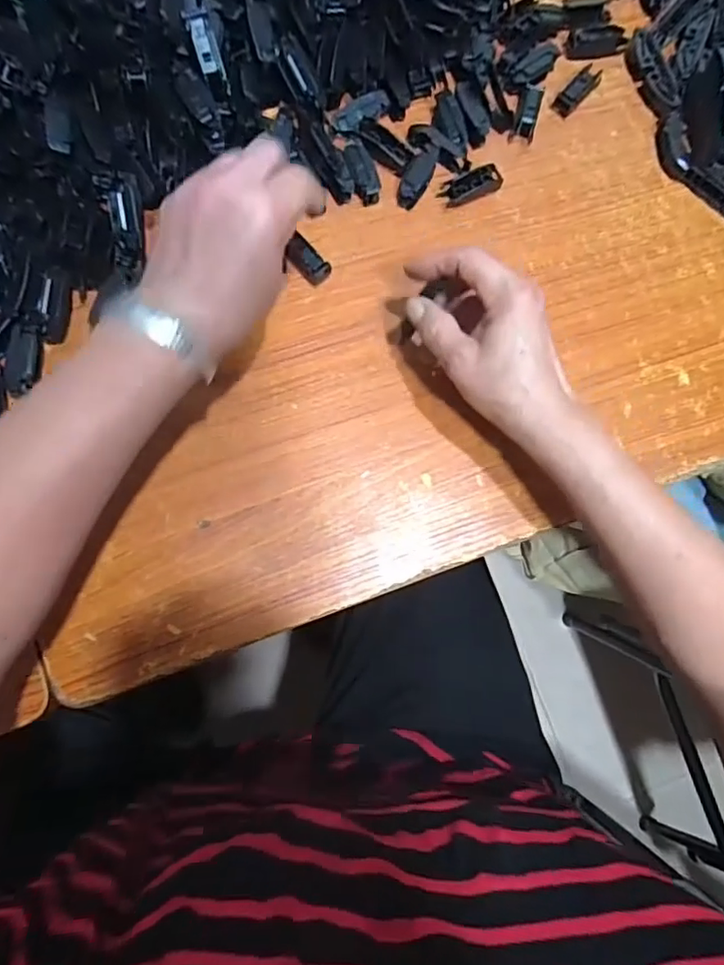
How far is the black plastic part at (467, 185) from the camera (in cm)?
43.9
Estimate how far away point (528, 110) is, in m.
0.447
